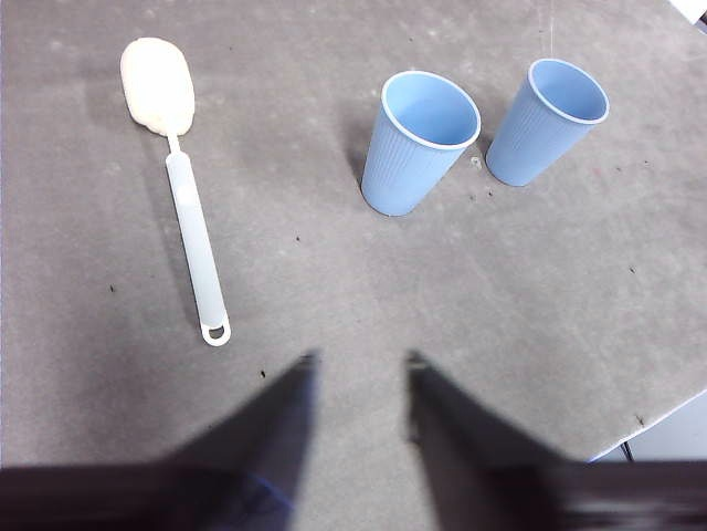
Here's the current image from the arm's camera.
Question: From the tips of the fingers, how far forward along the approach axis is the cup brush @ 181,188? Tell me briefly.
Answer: Roughly 275 mm ahead of the tips.

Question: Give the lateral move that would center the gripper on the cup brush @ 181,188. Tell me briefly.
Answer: 141 mm to the left.

